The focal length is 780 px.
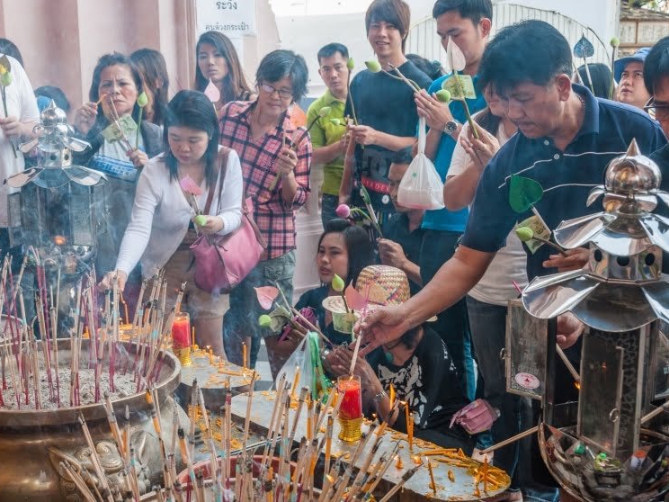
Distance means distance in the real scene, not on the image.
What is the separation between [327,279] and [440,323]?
451 millimetres

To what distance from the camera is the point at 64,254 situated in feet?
8.75

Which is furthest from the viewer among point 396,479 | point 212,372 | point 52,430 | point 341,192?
point 341,192

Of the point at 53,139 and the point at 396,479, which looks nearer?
the point at 396,479

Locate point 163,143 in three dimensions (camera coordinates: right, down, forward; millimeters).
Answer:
(-689, -432, 3114)

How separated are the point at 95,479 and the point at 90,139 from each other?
7.17ft

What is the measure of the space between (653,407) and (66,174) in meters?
2.10

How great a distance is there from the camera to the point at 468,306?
8.40 feet

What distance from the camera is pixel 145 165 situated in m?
3.06

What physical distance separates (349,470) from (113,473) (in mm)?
483

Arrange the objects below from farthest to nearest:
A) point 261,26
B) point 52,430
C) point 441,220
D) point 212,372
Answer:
point 261,26 → point 441,220 → point 212,372 → point 52,430

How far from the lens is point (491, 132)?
7.95ft

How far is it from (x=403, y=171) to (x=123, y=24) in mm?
1609

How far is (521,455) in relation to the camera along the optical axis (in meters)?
2.30

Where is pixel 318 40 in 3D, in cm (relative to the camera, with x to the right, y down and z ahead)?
(-7, -97, 359)

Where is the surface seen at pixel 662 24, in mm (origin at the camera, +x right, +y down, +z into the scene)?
(1273, -879, 3041)

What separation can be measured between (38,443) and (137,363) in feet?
1.25

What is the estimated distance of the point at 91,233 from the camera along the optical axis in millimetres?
2787

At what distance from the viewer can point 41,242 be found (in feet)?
8.91

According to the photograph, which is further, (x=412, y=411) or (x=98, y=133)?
(x=98, y=133)

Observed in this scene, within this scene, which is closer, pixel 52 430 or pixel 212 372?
pixel 52 430

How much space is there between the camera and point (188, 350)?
237 centimetres

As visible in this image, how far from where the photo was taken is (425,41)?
318cm
